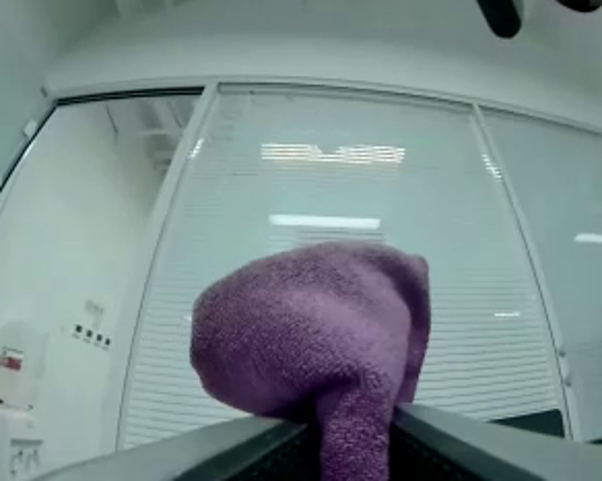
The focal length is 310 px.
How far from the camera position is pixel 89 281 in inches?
61.34

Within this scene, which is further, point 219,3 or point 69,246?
point 219,3

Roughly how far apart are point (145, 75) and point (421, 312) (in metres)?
1.79

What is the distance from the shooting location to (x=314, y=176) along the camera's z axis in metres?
1.10

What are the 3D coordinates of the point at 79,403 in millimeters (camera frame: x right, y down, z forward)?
(-1190, 828, 1376)

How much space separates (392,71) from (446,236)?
1001mm

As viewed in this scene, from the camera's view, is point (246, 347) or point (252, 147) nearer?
point (246, 347)

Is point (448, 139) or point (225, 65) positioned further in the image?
point (225, 65)

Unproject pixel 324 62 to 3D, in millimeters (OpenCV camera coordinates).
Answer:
(101, -905, 1473)

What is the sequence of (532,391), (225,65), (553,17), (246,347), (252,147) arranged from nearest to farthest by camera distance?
(246,347) → (532,391) → (252,147) → (225,65) → (553,17)

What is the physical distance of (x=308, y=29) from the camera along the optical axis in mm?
1674

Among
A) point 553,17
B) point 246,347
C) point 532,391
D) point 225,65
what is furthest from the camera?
point 553,17

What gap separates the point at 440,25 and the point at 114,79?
6.720 feet

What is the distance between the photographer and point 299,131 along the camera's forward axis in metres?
1.23

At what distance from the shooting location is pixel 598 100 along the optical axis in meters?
1.50

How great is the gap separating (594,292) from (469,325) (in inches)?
22.51

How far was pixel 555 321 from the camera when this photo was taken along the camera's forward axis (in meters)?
0.76

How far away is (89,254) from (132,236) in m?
0.26

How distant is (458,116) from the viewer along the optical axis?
130.8cm

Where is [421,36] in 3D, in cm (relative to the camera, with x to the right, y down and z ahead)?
(72.8, -132.0, 169.7)

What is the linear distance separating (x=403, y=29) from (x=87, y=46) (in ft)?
6.63

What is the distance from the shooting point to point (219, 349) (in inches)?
4.20

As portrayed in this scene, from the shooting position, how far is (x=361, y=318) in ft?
0.33
